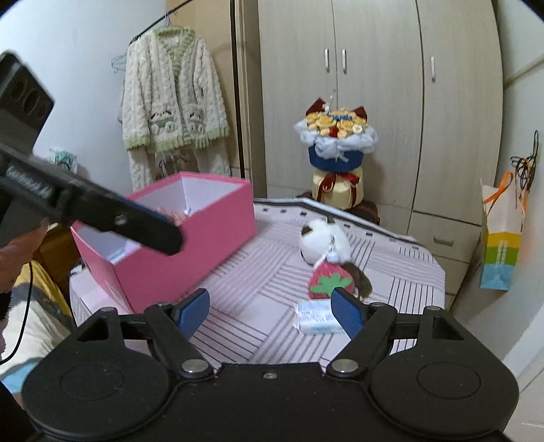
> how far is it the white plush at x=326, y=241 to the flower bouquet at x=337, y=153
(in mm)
approx. 485 mm
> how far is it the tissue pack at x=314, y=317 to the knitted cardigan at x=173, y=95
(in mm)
approx. 1154 mm
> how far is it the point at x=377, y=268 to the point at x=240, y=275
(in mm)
approx. 231 mm
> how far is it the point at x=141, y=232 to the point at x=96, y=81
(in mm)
approx. 1715 mm
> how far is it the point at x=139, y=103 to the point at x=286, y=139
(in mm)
approx. 688 mm
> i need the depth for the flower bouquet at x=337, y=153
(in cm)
approx. 74.5 cm
